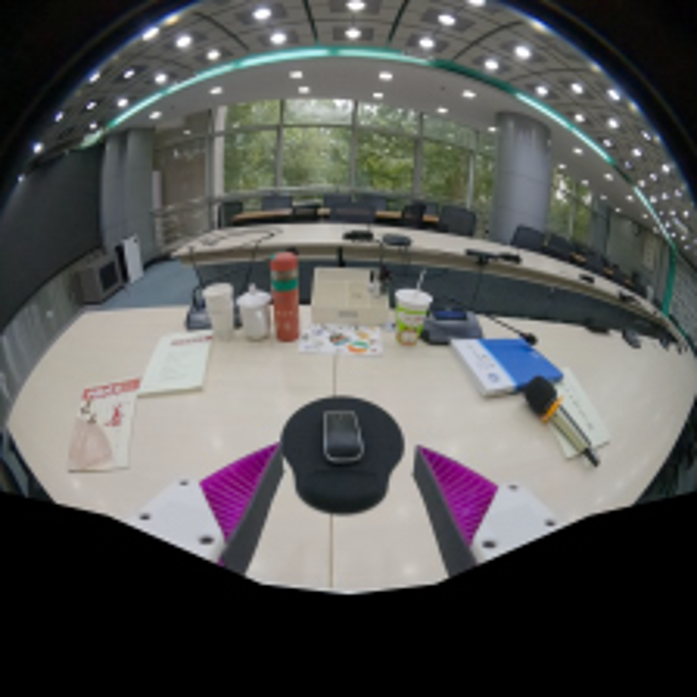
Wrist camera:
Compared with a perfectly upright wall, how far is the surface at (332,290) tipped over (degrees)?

around 63°

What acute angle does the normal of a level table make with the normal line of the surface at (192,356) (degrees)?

around 1°

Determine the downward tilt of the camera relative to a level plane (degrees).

around 34°

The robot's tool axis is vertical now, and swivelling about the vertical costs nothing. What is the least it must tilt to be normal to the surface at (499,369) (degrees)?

around 2°

